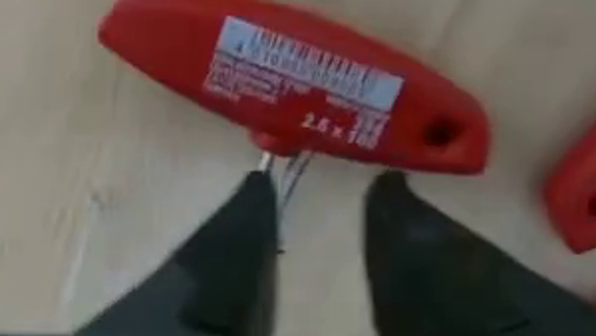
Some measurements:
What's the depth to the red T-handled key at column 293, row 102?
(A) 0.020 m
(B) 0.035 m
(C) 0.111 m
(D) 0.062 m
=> (C) 0.111 m
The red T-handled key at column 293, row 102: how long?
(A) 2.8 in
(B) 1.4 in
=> (A) 2.8 in
